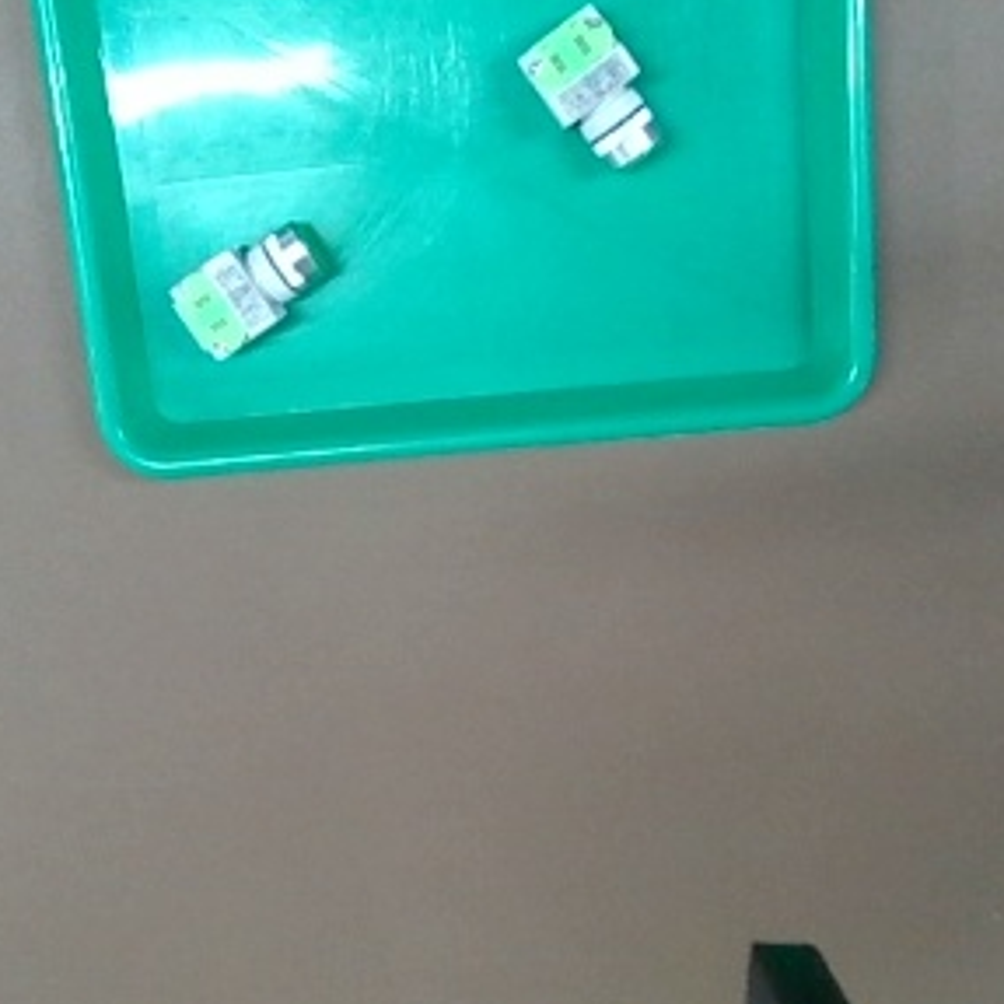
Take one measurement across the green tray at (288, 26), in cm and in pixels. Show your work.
Real size ≈ 33.4 cm
Edges: (65, 177), (865, 97)
Apparent size = √((865 − 65)² + (177 − 97)²) = 804 px
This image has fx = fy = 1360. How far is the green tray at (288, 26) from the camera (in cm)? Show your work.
Depth = focal length × real size ÷ apparent size = 1360 × 33.4 ÷ 804 = 56.5 cm
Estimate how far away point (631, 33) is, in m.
0.57
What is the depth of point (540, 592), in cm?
63.3
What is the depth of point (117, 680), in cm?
65.0
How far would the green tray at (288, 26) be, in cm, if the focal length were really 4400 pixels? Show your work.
Depth = focal length × real size ÷ apparent size = 4400 × 33.4 ÷ 804 = 182.8 cm
